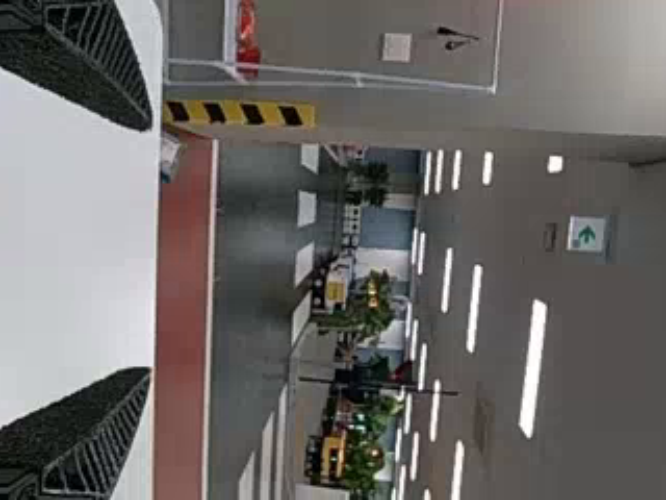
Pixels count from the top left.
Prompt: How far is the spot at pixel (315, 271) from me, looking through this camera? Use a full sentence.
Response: The spot at pixel (315, 271) lies at roughly 9355 millimeters from the camera.

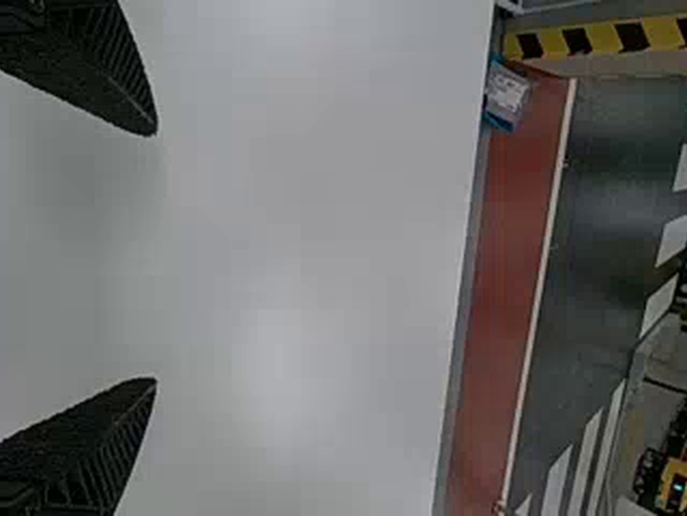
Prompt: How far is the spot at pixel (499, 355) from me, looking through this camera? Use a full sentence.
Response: The spot at pixel (499, 355) lies at roughly 2698 millimeters from the camera.

